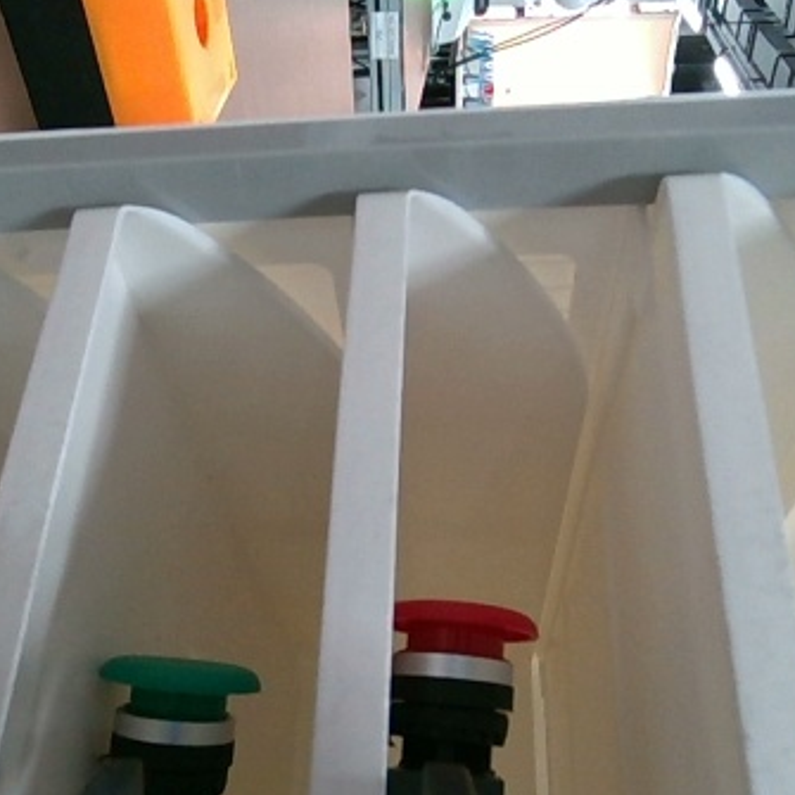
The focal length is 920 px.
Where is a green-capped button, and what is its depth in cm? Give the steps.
Pixel: (172, 689)
Edges: (176, 720), (181, 659)
Span in the image = sqrt((181 - 176)^2 + (720 - 659)^2) = 61 px
Physical span: about 1.5 cm
Depth = focal length * physical span / span in the image = 920 * 1.5 / 61 = 22.6 cm
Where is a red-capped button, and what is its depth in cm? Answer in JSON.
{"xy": [440, 625], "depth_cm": 21.4}
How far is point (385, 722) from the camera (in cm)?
15.2
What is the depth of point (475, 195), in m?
0.21
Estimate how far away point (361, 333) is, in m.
0.19
